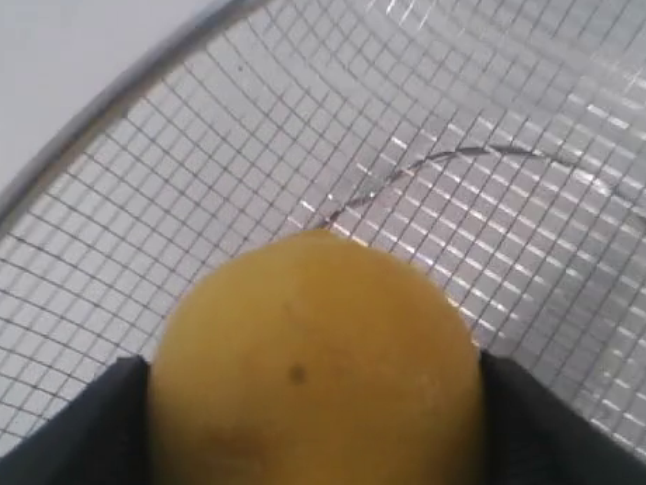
Which one's further back, the lemon at (315,408) or the spot at pixel (625,440)?
the spot at pixel (625,440)
